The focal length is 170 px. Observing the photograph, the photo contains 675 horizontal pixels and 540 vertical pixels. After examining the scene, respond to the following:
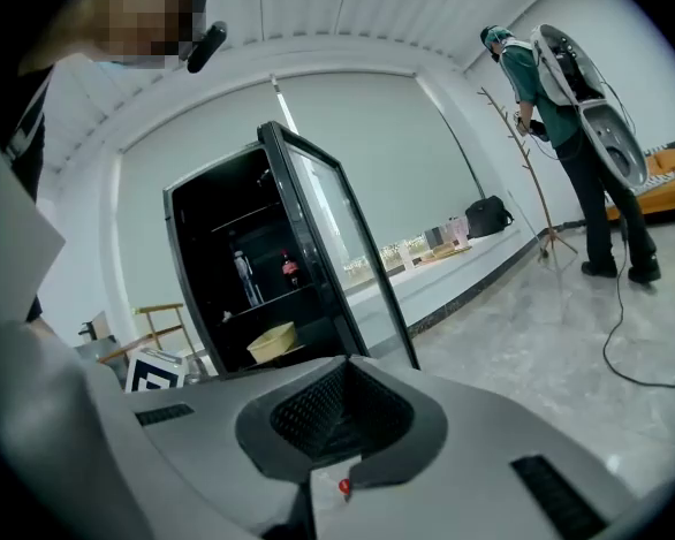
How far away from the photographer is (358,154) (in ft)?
3.981

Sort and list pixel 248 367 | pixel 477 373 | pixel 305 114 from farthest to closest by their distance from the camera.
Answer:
1. pixel 305 114
2. pixel 477 373
3. pixel 248 367

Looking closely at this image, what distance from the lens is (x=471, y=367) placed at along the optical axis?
570 mm

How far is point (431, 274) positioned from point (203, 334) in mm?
1178

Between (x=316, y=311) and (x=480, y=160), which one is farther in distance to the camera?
(x=480, y=160)

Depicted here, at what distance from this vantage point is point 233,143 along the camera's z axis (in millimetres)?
1063

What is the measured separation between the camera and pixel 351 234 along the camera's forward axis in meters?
0.629

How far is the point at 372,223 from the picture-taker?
1.213 m

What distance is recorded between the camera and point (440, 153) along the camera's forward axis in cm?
137.4

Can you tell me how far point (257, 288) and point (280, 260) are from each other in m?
0.148

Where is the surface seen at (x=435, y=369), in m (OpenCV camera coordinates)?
(0.457, 0.471, 0.681)

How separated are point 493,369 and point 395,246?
1004mm

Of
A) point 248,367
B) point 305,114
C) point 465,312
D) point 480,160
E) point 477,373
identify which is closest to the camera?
point 248,367

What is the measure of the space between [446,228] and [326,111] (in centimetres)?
147.5

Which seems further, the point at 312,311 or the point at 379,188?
the point at 379,188

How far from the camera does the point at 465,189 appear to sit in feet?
4.659

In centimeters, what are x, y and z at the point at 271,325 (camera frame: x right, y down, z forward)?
(-26.7, 22.2, 66.4)

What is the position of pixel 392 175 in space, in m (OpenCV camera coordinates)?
(0.436, -0.767, 1.257)

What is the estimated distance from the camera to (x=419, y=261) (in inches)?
50.98

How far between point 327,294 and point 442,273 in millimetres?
1004

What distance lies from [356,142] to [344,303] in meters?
1.398

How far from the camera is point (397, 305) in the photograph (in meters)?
0.695

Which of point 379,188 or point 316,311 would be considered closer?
point 316,311
